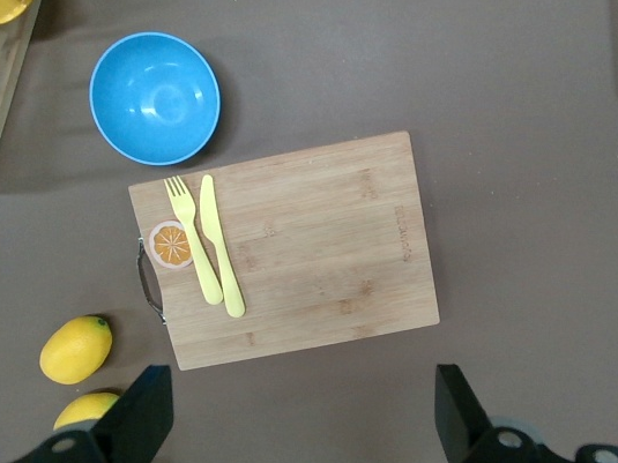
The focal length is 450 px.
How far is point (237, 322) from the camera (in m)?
0.544
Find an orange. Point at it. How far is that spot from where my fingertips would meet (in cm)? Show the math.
Where the fingertips would meet: pixel (304, 375), depth ≈ 16.4 cm
Orange: pixel (169, 246), depth ≈ 52.4 cm
Ahead = object depth − fingertip depth = 52.4 − 16.4 = 36.0 cm
Right of the fingertips ≈ -18.2 cm
Down from the fingertips ≈ -1.5 cm
Distance = √(ahead² + right² + down²) = √(36.0² + (-18.2)² + (-1.5)²) = 40.4 cm
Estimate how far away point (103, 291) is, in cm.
54.7
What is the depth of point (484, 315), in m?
0.556
